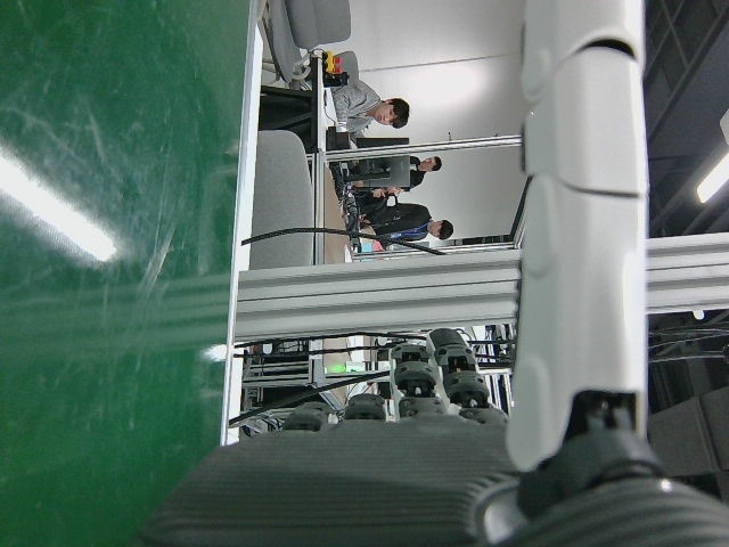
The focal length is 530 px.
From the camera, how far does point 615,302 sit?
0.062 m

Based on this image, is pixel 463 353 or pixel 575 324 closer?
pixel 575 324

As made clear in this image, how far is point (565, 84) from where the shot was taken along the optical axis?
0.068 metres

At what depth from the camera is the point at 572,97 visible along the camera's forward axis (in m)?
0.067

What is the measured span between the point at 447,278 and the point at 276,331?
166mm

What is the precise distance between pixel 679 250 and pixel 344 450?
0.471m

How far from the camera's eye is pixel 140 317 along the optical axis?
0.701 ft

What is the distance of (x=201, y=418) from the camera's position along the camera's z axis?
267 millimetres

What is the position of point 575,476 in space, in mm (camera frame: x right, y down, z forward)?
(23, 22, 58)

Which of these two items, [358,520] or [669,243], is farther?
[669,243]

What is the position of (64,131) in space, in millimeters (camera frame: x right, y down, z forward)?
(-100, -48, 175)

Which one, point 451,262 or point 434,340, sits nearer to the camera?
point 434,340

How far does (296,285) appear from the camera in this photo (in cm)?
49.3

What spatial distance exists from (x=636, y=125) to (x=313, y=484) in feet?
0.220

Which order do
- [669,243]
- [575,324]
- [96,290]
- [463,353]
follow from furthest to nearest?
[669,243] > [463,353] > [96,290] > [575,324]

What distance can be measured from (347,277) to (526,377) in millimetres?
428

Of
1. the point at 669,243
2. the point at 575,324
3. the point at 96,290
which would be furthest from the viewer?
the point at 669,243

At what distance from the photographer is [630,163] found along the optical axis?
0.066 metres

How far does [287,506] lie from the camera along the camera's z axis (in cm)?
7.6

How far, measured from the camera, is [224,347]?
313 mm

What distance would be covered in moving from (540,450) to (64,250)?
160 mm

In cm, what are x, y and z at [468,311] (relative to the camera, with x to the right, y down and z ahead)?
(9.5, 3.2, 48.9)

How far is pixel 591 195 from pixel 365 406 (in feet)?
0.449
